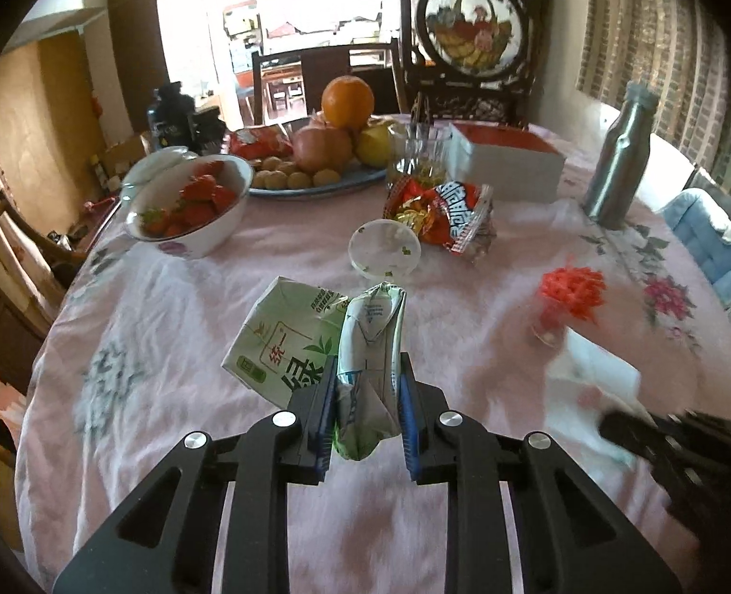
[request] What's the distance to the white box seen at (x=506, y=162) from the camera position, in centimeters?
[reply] Approx. 29 cm.
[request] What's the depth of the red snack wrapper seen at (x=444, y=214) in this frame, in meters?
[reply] Approx. 0.25 m.
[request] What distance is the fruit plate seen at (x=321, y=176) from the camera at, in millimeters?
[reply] Approx. 327 mm.
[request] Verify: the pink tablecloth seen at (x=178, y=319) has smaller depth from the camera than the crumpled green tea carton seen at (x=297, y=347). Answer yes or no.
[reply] No.
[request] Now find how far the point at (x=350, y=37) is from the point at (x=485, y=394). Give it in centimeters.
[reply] Approx. 481 cm.
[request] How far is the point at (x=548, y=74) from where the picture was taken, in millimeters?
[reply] Approx. 1021 mm.
